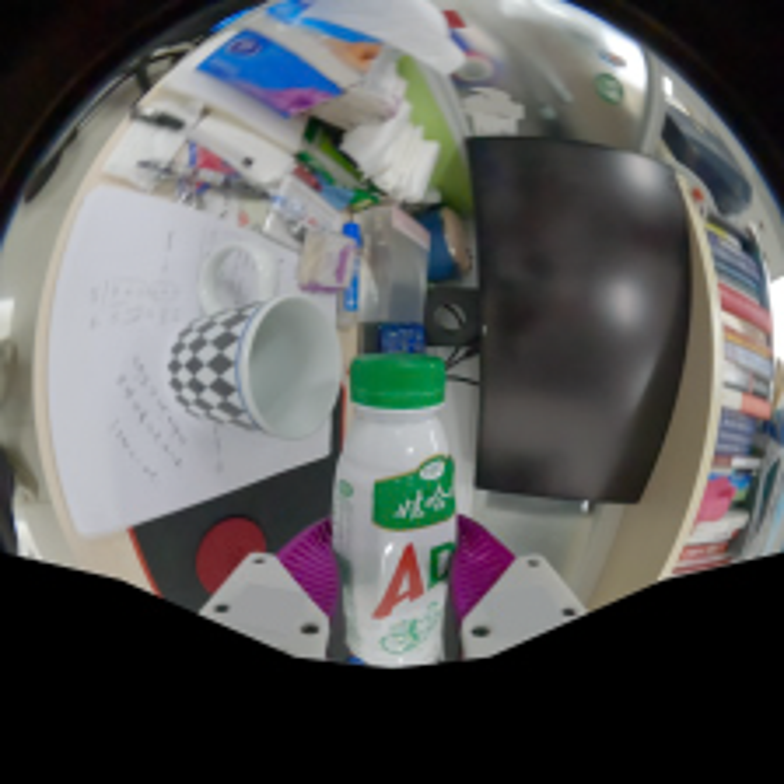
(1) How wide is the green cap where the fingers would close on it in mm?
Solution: 17 millimeters
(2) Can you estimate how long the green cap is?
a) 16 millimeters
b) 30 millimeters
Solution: b)
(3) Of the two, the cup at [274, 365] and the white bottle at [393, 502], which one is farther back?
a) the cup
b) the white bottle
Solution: a)
